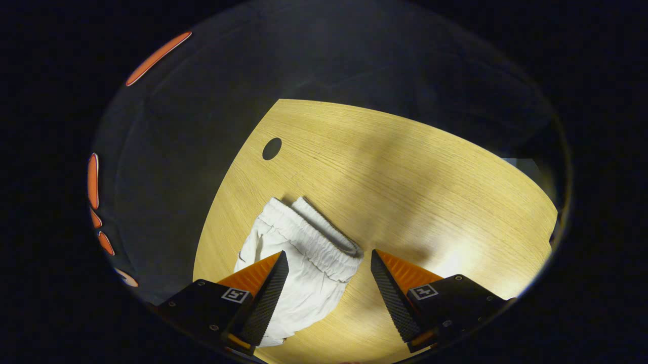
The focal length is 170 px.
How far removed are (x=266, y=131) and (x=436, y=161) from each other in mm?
360

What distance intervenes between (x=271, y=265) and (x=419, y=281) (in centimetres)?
11.0

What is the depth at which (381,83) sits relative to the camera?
38.8 cm

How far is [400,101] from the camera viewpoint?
0.42 meters

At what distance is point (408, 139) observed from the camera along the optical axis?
18.1 cm

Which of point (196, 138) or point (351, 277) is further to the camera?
point (196, 138)

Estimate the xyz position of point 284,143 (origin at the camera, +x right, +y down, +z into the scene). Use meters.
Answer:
(-0.080, -0.094, 0.302)

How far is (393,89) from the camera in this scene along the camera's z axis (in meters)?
0.39

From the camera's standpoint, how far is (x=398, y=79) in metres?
0.36

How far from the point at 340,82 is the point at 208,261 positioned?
73.1cm

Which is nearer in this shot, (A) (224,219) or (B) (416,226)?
(B) (416,226)

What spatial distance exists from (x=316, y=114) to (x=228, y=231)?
1.135 ft

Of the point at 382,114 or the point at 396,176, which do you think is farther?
the point at 382,114

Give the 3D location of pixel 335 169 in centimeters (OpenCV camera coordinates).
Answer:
(1.4, -2.6, 22.0)

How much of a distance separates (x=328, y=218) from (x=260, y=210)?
0.464 feet

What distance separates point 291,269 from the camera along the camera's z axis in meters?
0.18

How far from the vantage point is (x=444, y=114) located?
1.218ft

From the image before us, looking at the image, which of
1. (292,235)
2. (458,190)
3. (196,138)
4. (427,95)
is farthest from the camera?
(427,95)

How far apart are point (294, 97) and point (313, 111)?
0.593 feet

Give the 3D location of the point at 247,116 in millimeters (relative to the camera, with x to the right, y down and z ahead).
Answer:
(-209, -213, 361)

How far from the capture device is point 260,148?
13.43 inches

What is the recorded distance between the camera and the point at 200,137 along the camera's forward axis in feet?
0.95

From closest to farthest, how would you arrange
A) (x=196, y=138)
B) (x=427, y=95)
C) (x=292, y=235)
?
(x=292, y=235) → (x=196, y=138) → (x=427, y=95)
